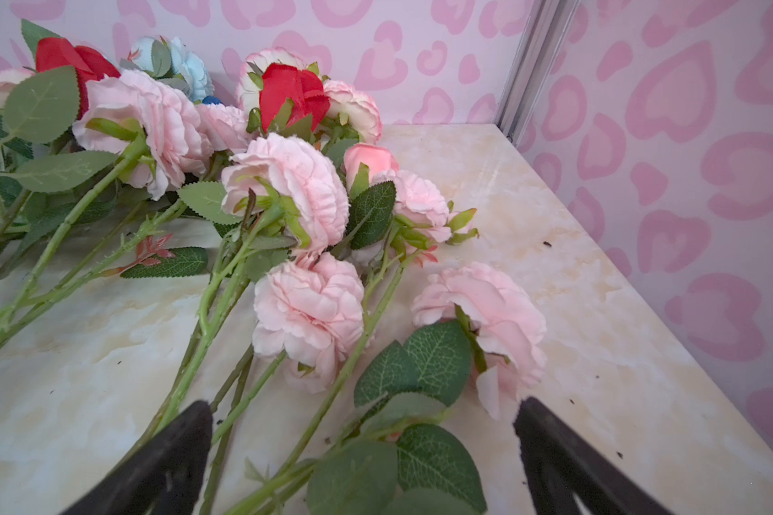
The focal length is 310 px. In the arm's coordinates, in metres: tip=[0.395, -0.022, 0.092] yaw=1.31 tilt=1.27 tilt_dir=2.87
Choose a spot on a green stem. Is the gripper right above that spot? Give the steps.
Green stem: pixel (235, 413)
Spot straight below the gripper: (355, 462)
Gap right in the picture ≈ -0.060 m
Gap up in the picture ≈ 0.022 m
Picture right, in the arm's axes = (cos(yaw), sin(yaw)) = (cos(1.31), sin(1.31)) = (0.258, 0.966)
Picture up, in the arm's axes = (-sin(yaw), cos(yaw)) = (-0.966, 0.258)
Move = gap right × picture right + gap up × picture up = -0.060 × (0.258, 0.966) + 0.022 × (-0.966, 0.258) = (-0.037, -0.052) m
Goal = tip + move = (0.395, -0.022) + (-0.037, -0.052) = (0.358, -0.074) m
Distance to move = √((-0.037)² + (-0.052)²) = 0.064 m
Lined up (within 0.02 m)? 0.064 ≥ 0.02, so no
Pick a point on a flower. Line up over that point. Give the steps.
Flower: pixel (132, 96)
Spot straight below the gripper: (355, 462)
Gap right in the picture ≈ -0.142 m
Gap up in the picture ≈ 0.165 m
Picture right, in the arm's axes = (cos(yaw), sin(yaw)) = (cos(1.31), sin(1.31)) = (0.258, 0.966)
Picture up, in the arm's axes = (-sin(yaw), cos(yaw)) = (-0.966, 0.258)
Move = gap right × picture right + gap up × picture up = -0.142 × (0.258, 0.966) + 0.165 × (-0.966, 0.258) = (-0.196, -0.095) m
Goal = tip + move = (0.395, -0.022) + (-0.196, -0.095) = (0.199, -0.117) m
Distance to move = √((-0.196)² + (-0.095)²) = 0.218 m
Lined up before moving (within 0.02 m)? 0.218 ≥ 0.02, so no
